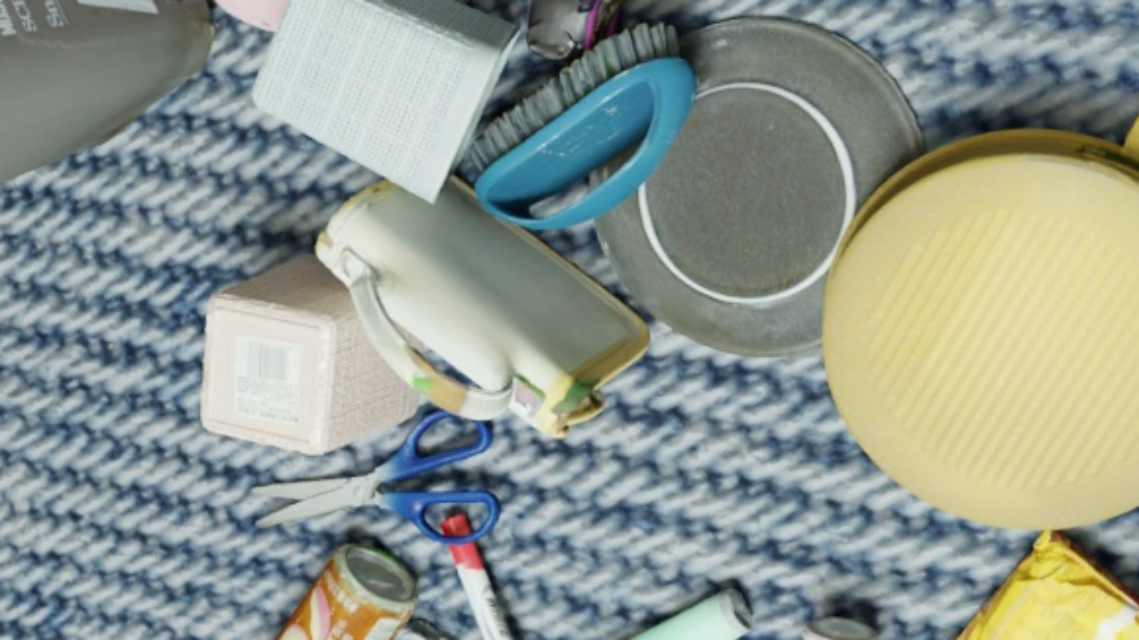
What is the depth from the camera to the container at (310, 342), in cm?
100.0
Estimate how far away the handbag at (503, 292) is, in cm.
92.5
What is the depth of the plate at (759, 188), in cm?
93.0
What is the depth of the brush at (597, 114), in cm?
92.7
